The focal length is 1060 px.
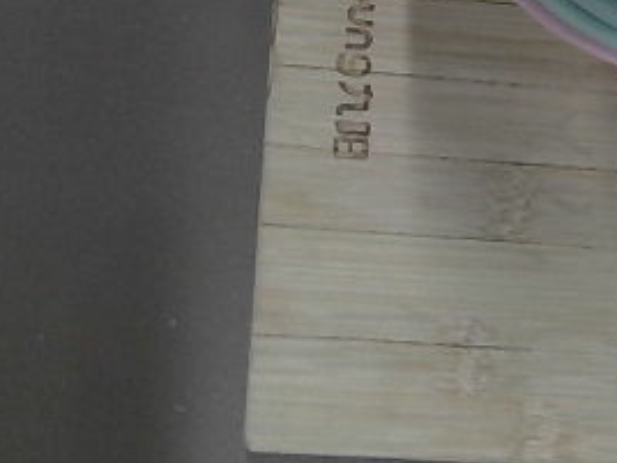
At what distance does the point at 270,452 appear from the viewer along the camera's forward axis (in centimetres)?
32.1

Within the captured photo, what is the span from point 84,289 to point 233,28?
0.284ft

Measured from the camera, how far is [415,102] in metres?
0.29

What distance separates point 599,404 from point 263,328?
9.8 centimetres

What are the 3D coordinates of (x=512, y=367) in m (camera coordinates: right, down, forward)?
(0.058, 0.039, 0.302)

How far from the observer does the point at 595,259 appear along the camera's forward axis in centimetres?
29.8

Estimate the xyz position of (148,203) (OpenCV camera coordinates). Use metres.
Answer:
(-0.046, -0.008, 0.315)

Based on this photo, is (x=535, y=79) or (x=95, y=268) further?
(x=95, y=268)

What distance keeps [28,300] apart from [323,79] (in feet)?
0.35

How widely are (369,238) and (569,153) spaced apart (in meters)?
0.06

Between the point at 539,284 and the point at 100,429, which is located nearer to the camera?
the point at 539,284

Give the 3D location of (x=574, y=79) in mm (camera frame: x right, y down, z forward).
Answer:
(75, -43, 292)

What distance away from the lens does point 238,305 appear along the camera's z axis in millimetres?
316

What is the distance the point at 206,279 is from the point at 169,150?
0.127 feet

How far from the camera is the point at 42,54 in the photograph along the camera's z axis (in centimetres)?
31.2

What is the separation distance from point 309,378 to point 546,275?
7.3cm

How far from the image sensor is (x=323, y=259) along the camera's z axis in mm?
300

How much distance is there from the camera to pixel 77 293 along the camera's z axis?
0.32m

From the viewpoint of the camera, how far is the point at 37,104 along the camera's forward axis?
0.31m

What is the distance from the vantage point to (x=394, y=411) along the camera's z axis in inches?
11.96
